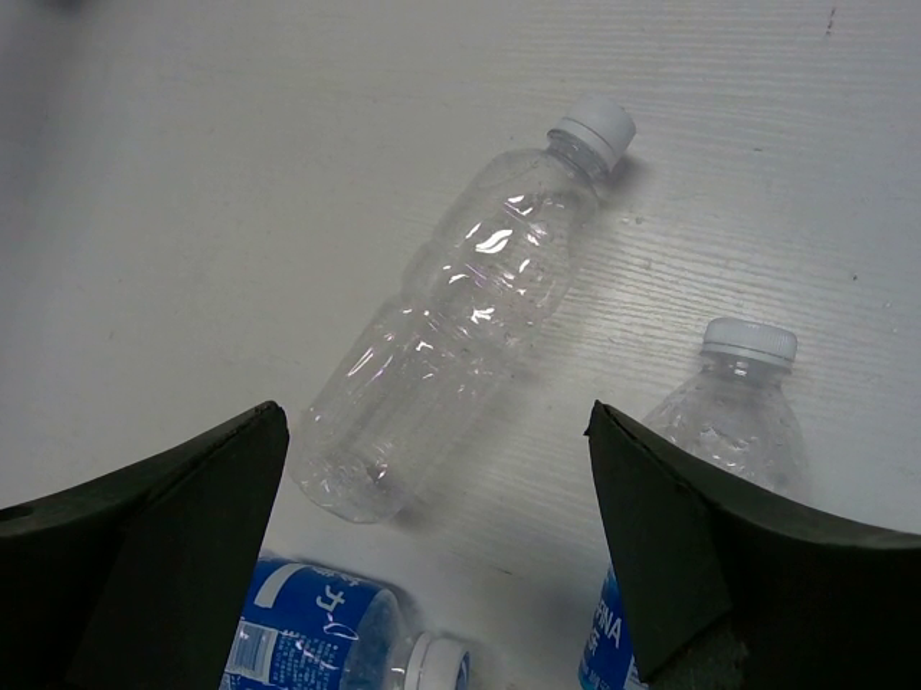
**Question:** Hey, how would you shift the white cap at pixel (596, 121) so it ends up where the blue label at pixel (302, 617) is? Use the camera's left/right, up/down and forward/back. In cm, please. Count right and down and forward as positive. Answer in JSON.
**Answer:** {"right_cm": -12.5, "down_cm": 21.2, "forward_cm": 1.2}

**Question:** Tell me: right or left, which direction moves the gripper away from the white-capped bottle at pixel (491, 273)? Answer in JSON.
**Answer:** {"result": "left"}

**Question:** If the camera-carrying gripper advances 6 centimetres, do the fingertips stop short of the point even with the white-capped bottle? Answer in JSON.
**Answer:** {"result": true}

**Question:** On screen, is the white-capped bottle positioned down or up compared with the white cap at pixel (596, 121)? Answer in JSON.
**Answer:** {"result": "down"}

